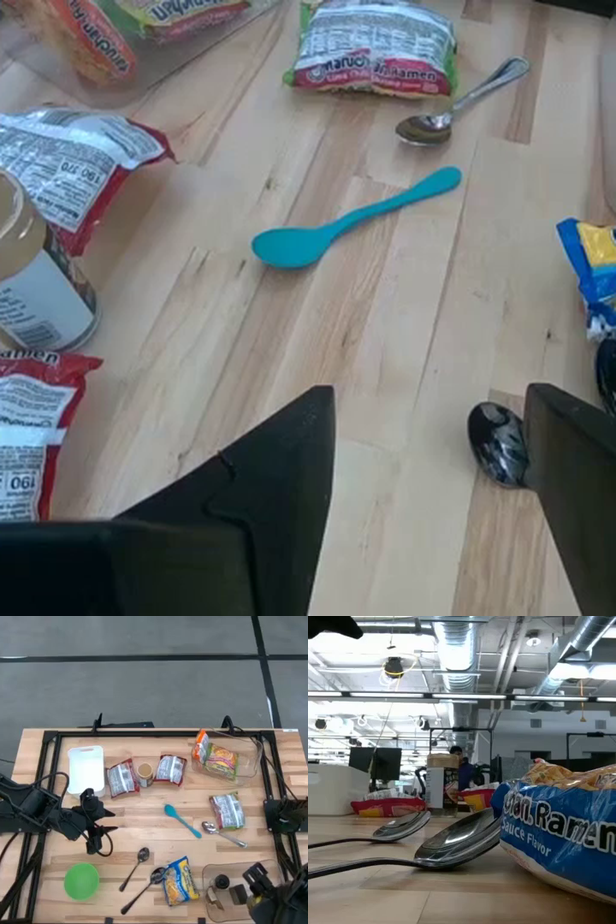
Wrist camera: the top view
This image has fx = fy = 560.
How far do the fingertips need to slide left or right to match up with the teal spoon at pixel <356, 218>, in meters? That's 0.034 m to the left.
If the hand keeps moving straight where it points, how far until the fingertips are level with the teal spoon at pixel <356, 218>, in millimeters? 307 mm more.
